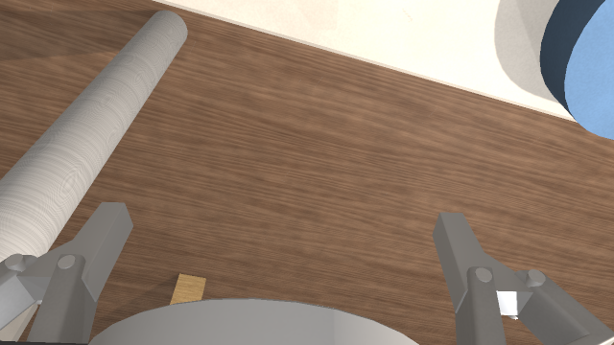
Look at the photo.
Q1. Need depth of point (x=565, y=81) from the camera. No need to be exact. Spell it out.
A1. Five inches.

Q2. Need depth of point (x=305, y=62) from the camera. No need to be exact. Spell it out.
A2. Forty inches.

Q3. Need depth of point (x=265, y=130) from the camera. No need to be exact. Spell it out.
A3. Forty-six inches.

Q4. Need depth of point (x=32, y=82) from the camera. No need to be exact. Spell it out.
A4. Forty-two inches.

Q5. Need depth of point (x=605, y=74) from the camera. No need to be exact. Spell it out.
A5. Five inches.

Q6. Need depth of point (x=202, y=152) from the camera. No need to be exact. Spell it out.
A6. Forty-eight inches.

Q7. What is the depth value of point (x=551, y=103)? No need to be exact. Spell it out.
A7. Six inches.

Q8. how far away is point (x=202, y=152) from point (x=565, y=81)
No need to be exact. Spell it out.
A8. Forty-six inches.

